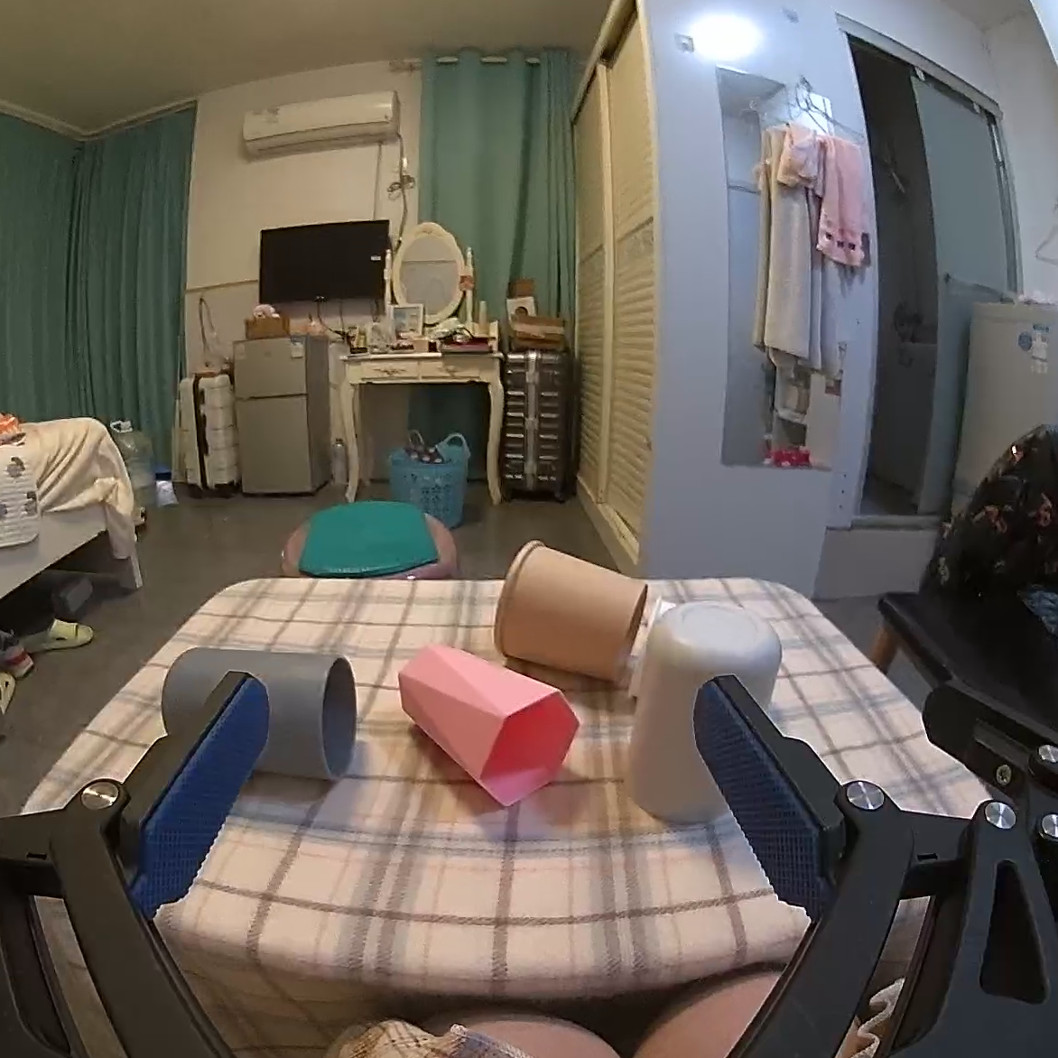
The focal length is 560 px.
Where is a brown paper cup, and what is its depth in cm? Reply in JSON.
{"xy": [568, 614], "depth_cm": 36.4}
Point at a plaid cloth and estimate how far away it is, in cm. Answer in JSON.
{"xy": [352, 899], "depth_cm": 20.8}
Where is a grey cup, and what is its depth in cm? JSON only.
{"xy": [311, 687], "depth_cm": 26.8}
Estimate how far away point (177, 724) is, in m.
0.26
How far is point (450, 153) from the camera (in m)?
2.53
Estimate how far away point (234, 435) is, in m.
2.72
